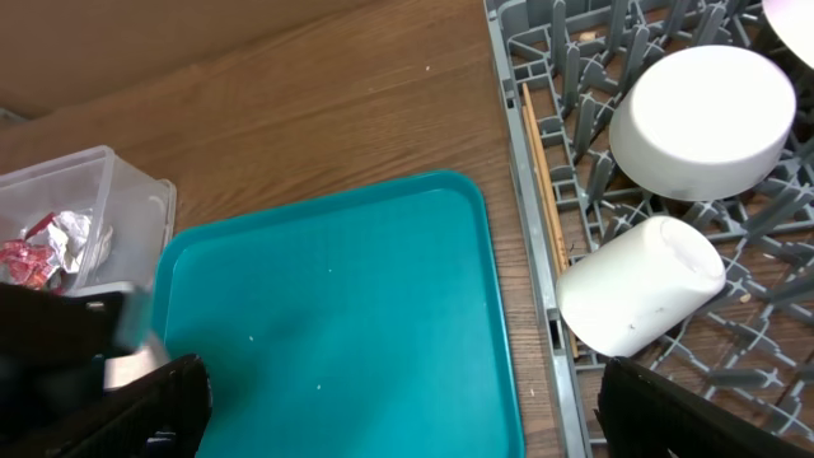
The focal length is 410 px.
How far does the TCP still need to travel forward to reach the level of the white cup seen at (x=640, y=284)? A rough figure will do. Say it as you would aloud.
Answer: Fourteen centimetres
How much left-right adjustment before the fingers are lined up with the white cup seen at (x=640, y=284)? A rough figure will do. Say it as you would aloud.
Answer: Right by fourteen centimetres
